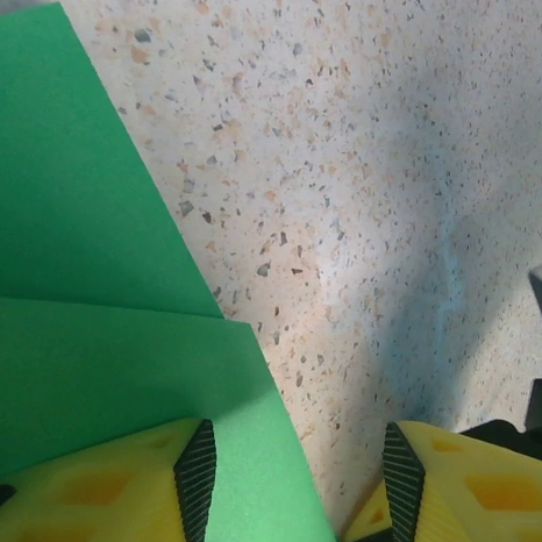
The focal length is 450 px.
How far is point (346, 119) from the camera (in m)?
0.13
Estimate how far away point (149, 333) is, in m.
0.08
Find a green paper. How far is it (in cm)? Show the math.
Location: (43, 206)
Opposite edges: (70, 26), (70, 301)
Size in pixels = 301 - 26 = 275 px
Actual size: about 4.4 cm
Distance from the camera = focal length * actual size / size in pixels = 450 * 4.4 / 275 = 7.2 cm
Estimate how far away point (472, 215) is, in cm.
20.6
